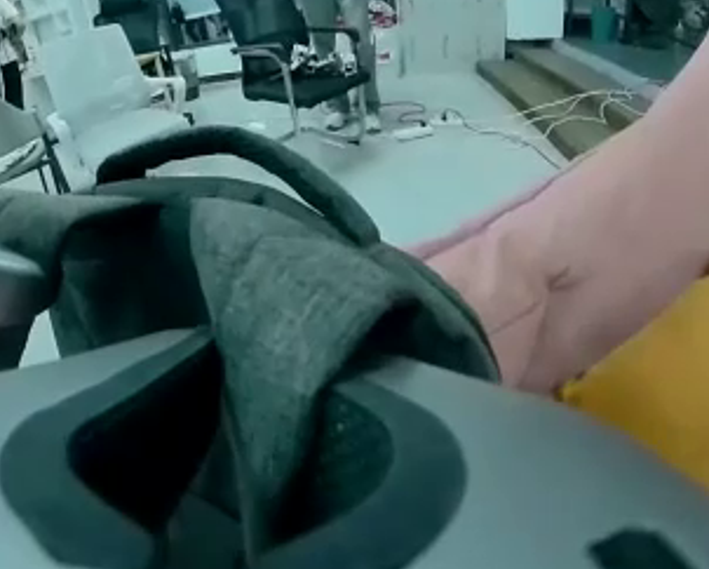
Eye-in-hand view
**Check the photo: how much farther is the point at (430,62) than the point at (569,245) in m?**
My estimate is 2.57 m.

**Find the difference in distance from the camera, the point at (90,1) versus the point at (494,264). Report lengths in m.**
About 2.09 m.

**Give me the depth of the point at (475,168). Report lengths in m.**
Approximately 1.75 m.

